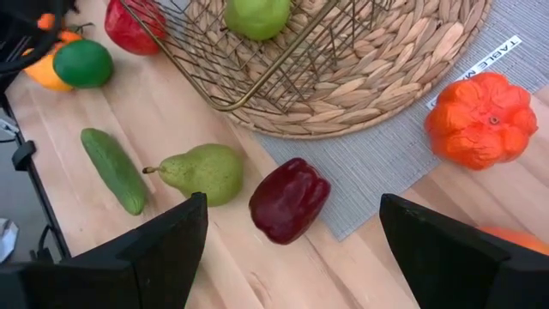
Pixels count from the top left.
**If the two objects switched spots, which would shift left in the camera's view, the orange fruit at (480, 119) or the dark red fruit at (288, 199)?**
The orange fruit

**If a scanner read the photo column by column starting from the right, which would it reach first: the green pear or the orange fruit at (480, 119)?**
The orange fruit

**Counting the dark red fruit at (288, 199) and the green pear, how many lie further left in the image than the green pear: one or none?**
None

